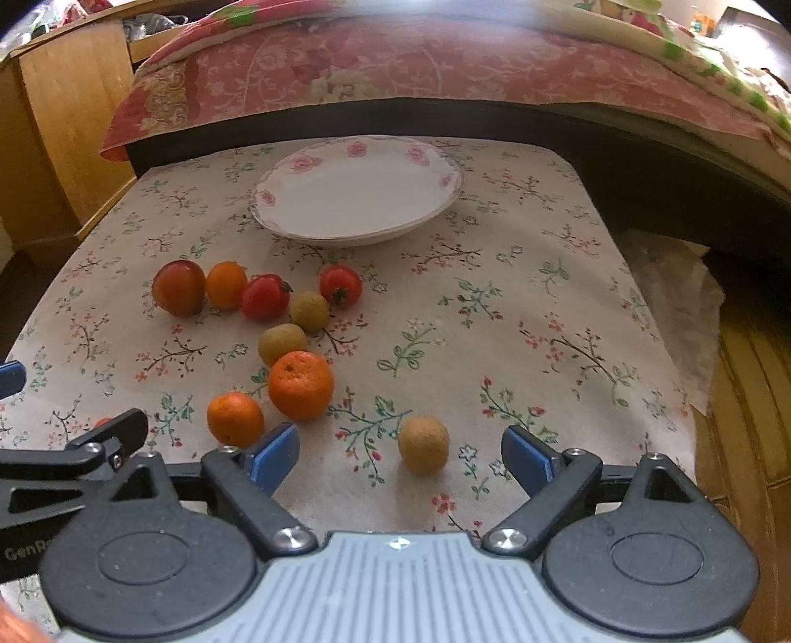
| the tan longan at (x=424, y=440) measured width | 24 millimeters |
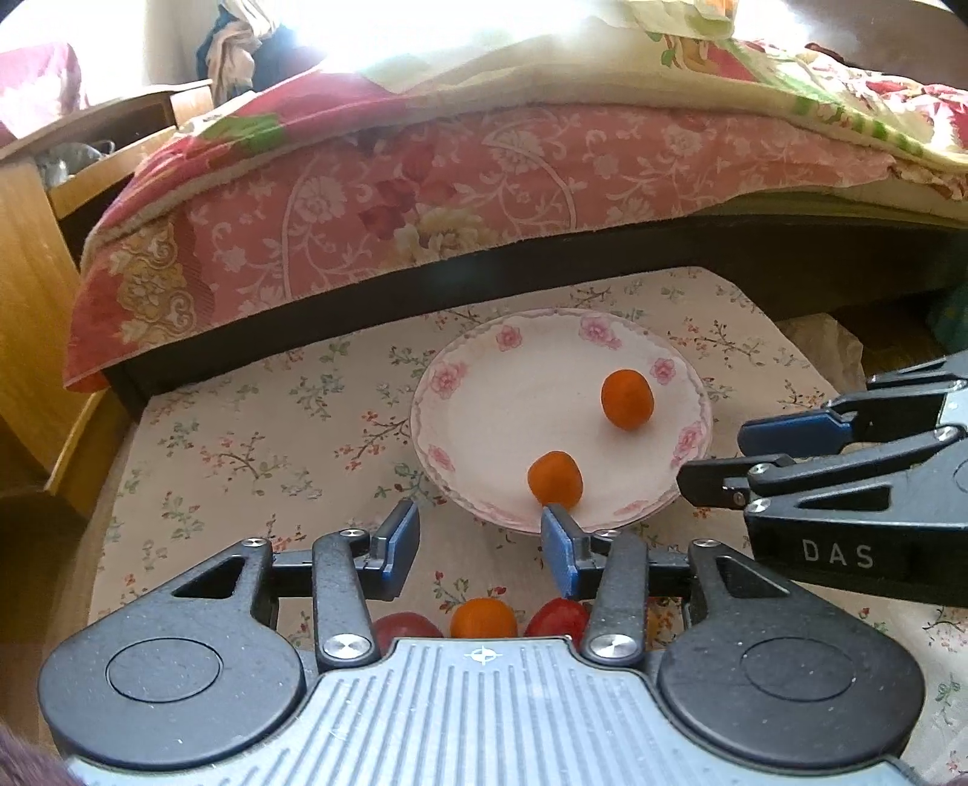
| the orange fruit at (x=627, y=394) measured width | 31 millimeters |
